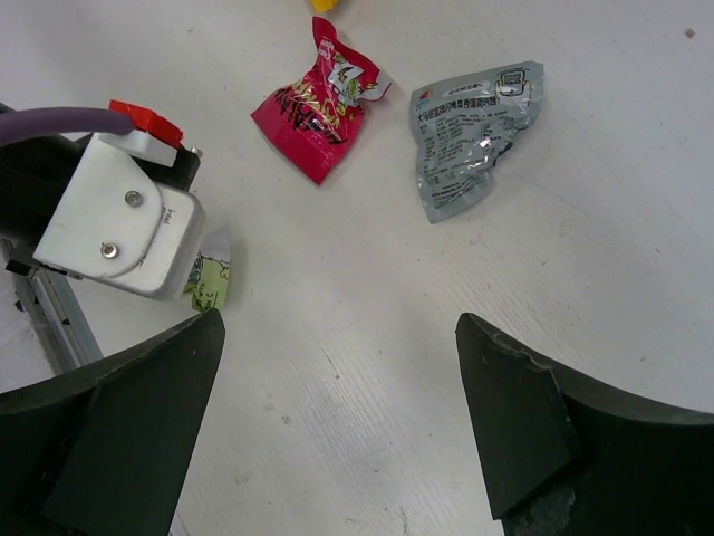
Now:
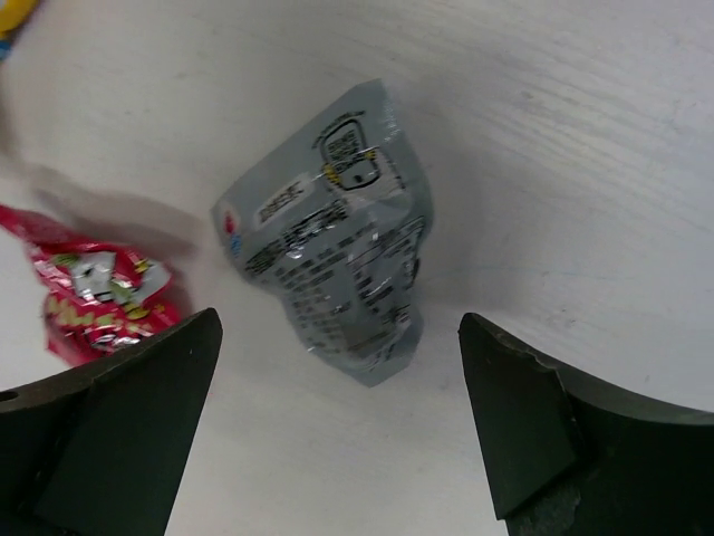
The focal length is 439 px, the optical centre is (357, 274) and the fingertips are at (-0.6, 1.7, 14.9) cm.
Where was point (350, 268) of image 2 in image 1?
[483, 126]
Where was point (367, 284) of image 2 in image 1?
[486, 134]
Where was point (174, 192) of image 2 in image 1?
[401, 75]
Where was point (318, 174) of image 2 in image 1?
[494, 82]
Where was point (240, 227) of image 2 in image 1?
[432, 95]
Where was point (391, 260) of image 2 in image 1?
[504, 129]
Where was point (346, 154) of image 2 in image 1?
[512, 79]
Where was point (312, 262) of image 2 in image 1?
[465, 116]
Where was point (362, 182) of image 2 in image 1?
[511, 93]
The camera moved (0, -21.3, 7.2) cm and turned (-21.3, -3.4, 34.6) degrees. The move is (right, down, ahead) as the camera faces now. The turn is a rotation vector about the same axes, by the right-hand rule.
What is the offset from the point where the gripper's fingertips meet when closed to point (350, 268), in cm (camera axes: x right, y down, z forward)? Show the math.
Match in image 1: (483, 126)
Lens distortion: small
With the camera's turn undone = (483, 126) rotated by (21.3, 3.4, -34.6) degrees = (353, -162)
Shift in y = -162 - 268 = -430 px
Pixels from centre = -162 - 274 = -436 px
Depth = (focal length * move down - pixels from centre * move ahead) / shift = (439 * (-21.3) - (-436) * 7.2) / (-430) = (-9350.7 - (-3139.2)) / (-430) = -6211.5 / (-430) = 14.4 cm
Right of the camera = (x - centre x) * depth / focal length = (350 - 357) * 14.4 / 439 = -0.2 cm
Down from the camera = (y - centre y) * depth / focal length = (268 - 274) * 14.4 / 439 = -0.2 cm
From the fingertips = (right, down, depth) - fingertips = (-0.2, -0.2, 14.4) - (-0.6, 1.7, 14.9) = (0.4, -1.9, -0.5) cm
Between the fingers? maybe
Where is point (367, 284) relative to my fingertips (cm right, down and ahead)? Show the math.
Match in image 1: (486, 134)
Lens distortion: small
With the camera's turn undone = (486, 134) rotated by (21.3, 3.4, -34.6) degrees = (362, -153)
Shift in y = -153 - 284 = -437 px
Pixels from centre = -153 - 274 = -427 px
Depth = (focal length * move down - pixels from centre * move ahead) / shift = (439 * (-21.3) - (-427) * 7.2) / (-437) = (-9350.7 - (-3074.4)) / (-437) = -6276.3 / (-437) = 14.4 cm
Right of the camera = (x - centre x) * depth / focal length = (367 - 357) * 14.4 / 439 = 0.3 cm
Down from the camera = (y - centre y) * depth / focal length = (284 - 274) * 14.4 / 439 = 0.3 cm
From the fingertips = (right, down, depth) - fingertips = (0.3, 0.3, 14.4) - (-0.6, 1.7, 14.9) = (0.9, -1.4, -0.5) cm
Between the fingers? maybe
